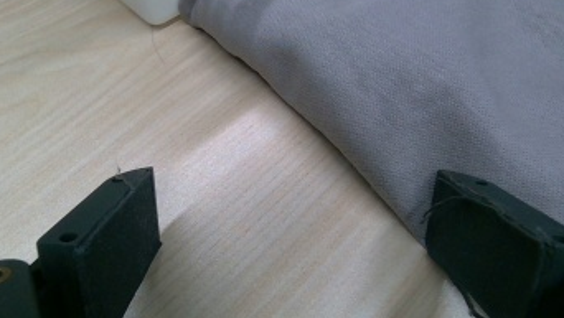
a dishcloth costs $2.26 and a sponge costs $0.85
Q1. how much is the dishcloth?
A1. $2.26

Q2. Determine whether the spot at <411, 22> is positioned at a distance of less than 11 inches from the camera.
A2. Yes.

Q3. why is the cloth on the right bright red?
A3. it isn't red, it's grey

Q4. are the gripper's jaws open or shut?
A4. open

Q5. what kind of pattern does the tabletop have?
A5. light wood grain

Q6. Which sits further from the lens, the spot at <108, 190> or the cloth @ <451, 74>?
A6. The cloth @ <451, 74>.

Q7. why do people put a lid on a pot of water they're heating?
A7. it keeps the heat in so the water boils faster.

